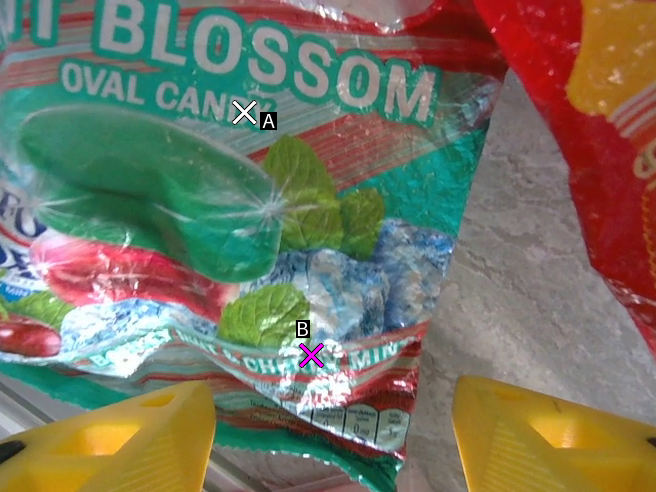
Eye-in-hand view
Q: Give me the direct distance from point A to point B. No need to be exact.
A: Around 53 millimetres
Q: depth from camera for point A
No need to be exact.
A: Around 71 millimetres
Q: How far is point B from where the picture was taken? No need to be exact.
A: Around 90 millimetres
